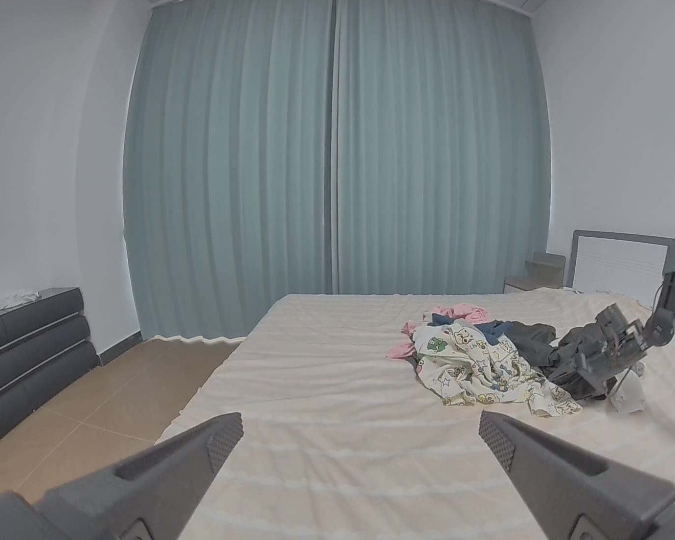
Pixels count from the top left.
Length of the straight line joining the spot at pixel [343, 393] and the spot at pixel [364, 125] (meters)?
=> Estimated: 1.59 m.
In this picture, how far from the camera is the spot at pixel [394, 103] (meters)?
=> Estimated at 1.51 m.
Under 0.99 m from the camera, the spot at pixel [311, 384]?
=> yep
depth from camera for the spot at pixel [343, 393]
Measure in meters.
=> Its depth is about 0.54 m.
